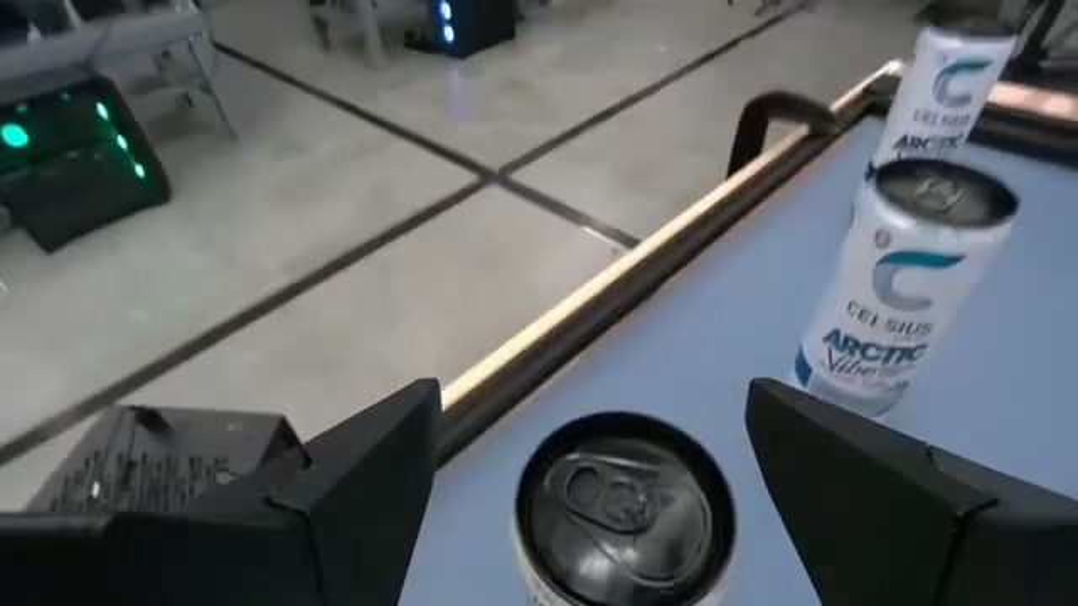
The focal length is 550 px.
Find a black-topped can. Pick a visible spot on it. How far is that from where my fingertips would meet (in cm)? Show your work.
Where the fingertips would meet: pixel (594, 402), depth ≈ 11.0 cm
Black-topped can: pixel (624, 512), depth ≈ 14.0 cm
Forward = object depth − fingertip depth = 14.0 − 11.0 = 3.0 cm
Right of the fingertips ≈ 1.0 cm
Down from the fingertips ≈ 3.4 cm
Total distance = √(forward² + right² + down²) = √(3.0² + 1.0² + 3.4²) = 4.6 cm
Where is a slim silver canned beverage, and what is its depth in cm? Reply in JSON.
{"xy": [930, 229], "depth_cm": 22.1}
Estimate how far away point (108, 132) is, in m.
1.931
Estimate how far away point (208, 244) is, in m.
1.911
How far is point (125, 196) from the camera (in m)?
2.020
